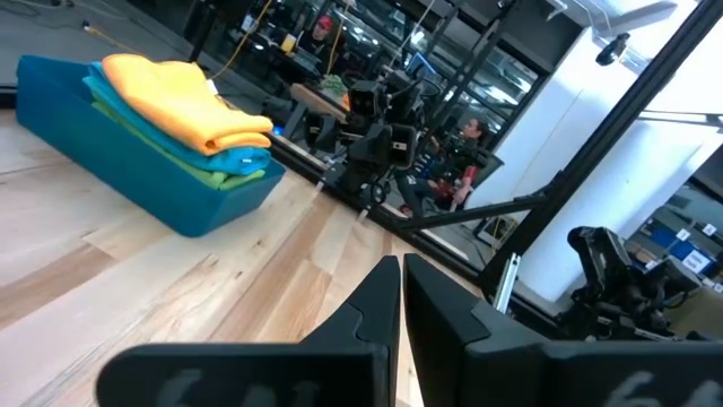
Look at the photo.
**Question:** is the light blue towel at x=240, y=159 more right than the gripper fingers
Return JSON.
**Answer:** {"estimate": false}

**Question:** remaining TCP advance to the green towel at x=207, y=175? Report lengths in centimeters. Return JSON.
**Answer:** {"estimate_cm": 29.0}

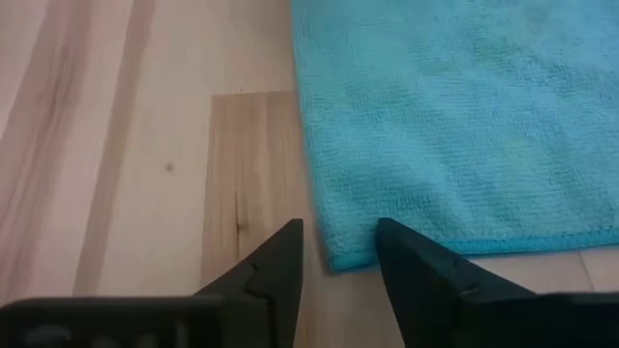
**Question:** is the blue towel at x=458, y=90 more right than the gripper fingers
Return JSON.
**Answer:** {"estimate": true}

**Question:** remaining TCP advance to the blue towel at x=458, y=90? Report lengths in centimeters. Return JSON.
**Answer:** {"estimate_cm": 3.2}

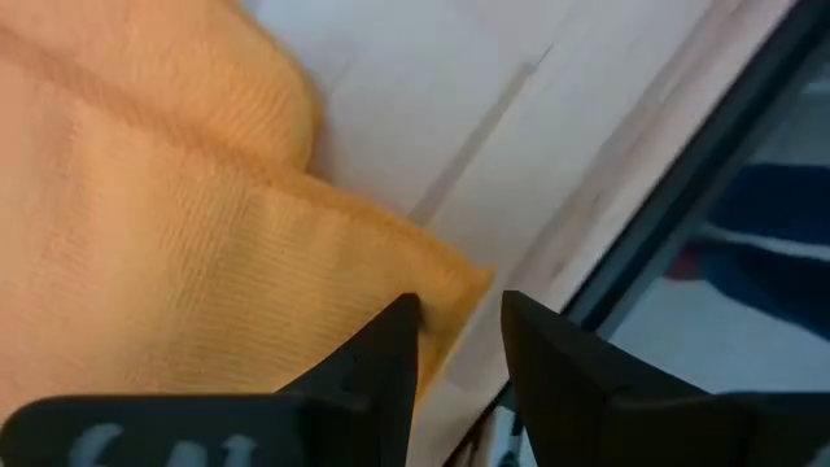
**Question:** is the orange towel at x=197, y=267 more right than the gripper fingers
Return JSON.
**Answer:** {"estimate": false}

